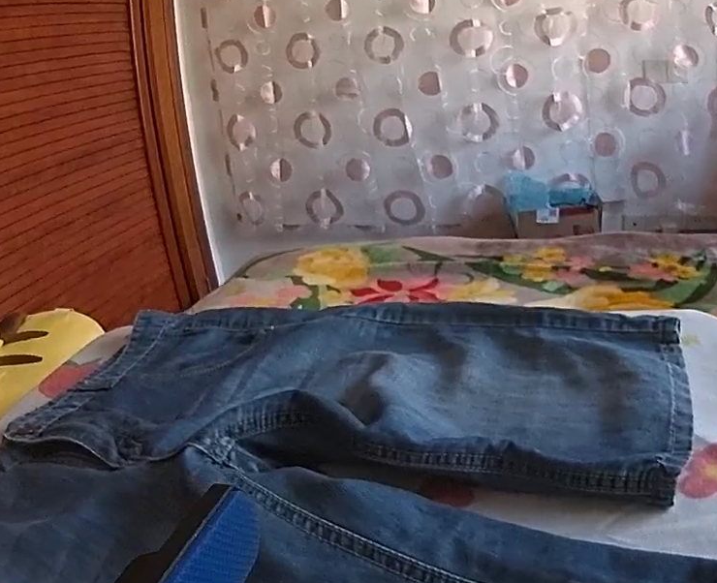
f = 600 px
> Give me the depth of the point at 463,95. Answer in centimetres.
Roughly 169.7 cm from the viewpoint.
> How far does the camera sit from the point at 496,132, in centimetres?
About 170.8 cm.
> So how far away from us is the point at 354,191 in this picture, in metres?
1.876 m.
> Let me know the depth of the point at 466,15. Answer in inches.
I'd estimate 63.4 in.
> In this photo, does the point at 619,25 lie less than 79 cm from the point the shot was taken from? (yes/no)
No.
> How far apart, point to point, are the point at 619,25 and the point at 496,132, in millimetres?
That's roughly 482 mm.
